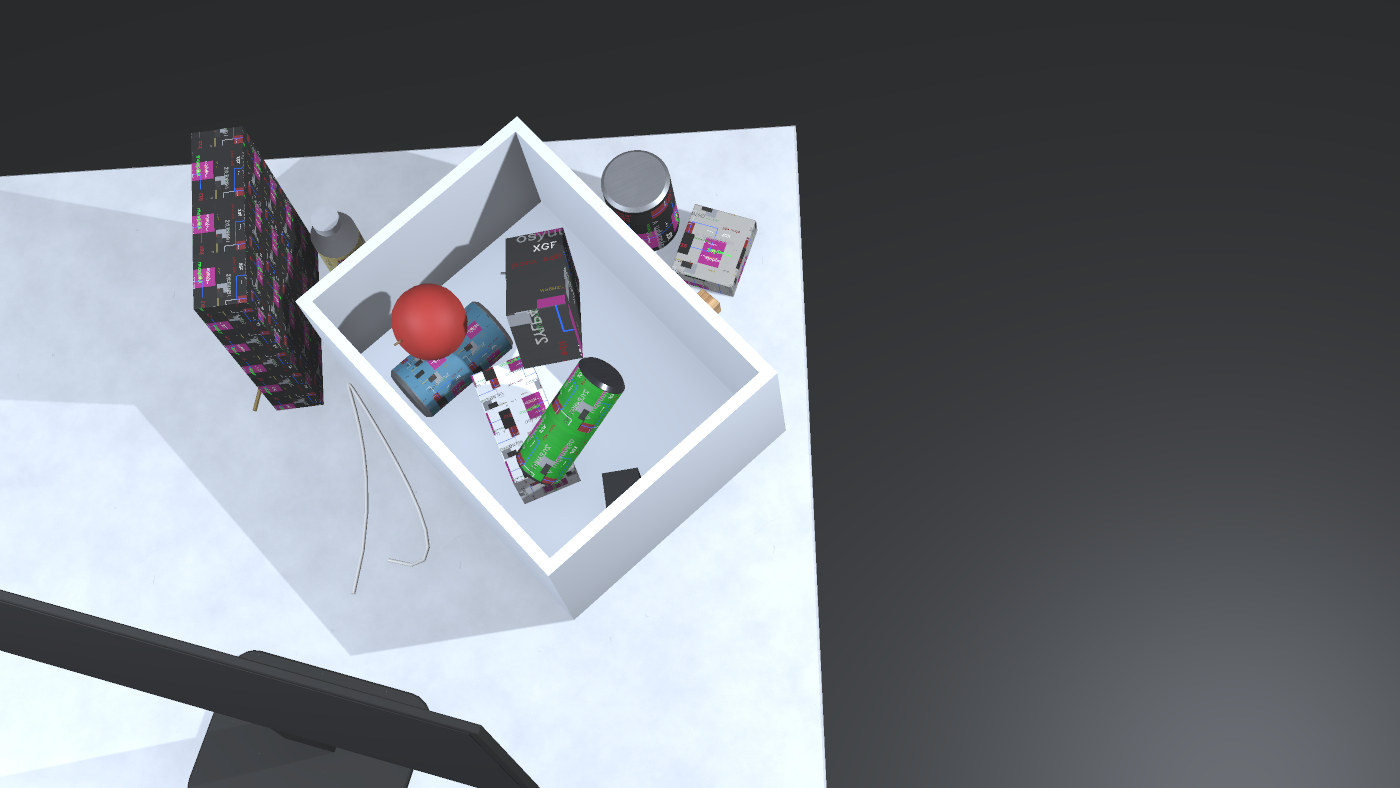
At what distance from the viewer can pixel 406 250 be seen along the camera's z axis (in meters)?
2.159

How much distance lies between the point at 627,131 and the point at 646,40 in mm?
155

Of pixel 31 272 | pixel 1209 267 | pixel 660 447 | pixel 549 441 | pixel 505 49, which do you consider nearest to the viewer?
pixel 549 441

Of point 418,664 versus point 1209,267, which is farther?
point 1209,267

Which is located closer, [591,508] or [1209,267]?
[591,508]

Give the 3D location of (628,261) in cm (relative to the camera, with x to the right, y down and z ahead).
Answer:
(-7.5, -13.9, 215.0)

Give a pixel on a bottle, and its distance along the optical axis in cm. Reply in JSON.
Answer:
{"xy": [334, 235], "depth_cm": 219.7}

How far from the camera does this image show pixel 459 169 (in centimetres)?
213.3

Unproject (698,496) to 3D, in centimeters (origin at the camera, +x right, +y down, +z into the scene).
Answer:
(-0.2, 10.6, 212.9)

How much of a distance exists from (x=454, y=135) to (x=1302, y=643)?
141.0cm

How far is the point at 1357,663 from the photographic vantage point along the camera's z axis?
8.788 feet

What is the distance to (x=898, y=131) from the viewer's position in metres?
3.008

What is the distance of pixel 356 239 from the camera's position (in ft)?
7.293

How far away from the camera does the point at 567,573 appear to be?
6.579 feet

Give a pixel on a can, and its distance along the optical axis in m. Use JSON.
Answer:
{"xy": [456, 367], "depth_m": 2.174}

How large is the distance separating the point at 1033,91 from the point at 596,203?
1.112 m

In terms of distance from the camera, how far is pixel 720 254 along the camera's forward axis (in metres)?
2.230

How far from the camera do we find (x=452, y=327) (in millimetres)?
2116

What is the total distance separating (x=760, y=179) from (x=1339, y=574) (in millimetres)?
1012
